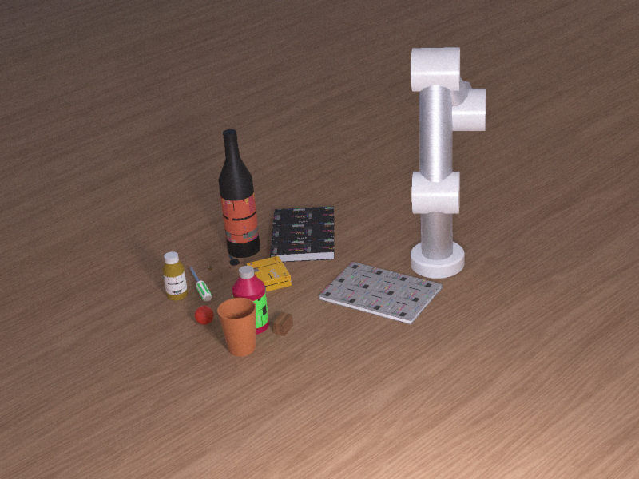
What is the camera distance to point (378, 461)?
1.941 m

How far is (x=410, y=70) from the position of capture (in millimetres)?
3443

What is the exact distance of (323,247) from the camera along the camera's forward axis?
8.317 feet

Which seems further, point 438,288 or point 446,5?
point 446,5

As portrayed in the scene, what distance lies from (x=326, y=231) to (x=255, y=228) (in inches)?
6.74

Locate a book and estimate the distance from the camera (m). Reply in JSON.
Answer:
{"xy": [381, 292], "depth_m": 2.378}

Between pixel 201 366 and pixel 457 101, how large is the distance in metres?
0.758

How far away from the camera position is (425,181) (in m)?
2.345

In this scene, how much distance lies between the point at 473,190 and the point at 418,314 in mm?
553

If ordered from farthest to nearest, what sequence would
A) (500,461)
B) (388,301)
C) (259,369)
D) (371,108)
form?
(371,108)
(388,301)
(259,369)
(500,461)

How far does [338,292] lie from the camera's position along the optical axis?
2.390 meters

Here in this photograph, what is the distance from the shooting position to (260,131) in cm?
314.0

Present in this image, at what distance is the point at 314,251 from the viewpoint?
252.0 cm

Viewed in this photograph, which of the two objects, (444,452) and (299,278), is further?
(299,278)

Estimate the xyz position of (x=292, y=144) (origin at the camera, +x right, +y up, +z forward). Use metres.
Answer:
(-0.073, 0.259, 3.051)

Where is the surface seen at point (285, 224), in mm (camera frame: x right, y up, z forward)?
(-80, 35, 2635)

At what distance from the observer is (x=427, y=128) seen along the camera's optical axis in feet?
7.621

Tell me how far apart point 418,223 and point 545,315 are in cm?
46.7

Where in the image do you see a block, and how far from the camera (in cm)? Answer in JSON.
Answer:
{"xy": [283, 323], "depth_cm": 227.3}
